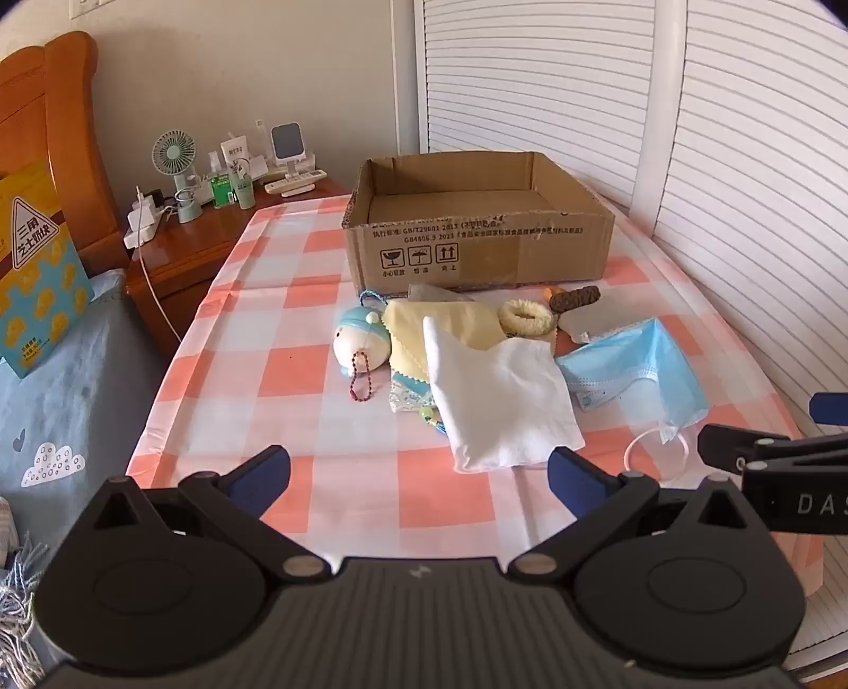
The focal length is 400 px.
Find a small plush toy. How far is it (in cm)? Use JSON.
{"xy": [360, 341], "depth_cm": 28.0}
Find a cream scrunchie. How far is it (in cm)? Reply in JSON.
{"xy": [522, 317], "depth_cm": 34.2}
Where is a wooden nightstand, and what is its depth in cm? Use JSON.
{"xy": [184, 257], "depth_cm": 60.3}
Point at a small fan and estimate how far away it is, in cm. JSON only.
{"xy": [172, 154], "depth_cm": 63.5}
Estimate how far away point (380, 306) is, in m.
0.367
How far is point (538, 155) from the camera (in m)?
0.498
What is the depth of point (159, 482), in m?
0.230
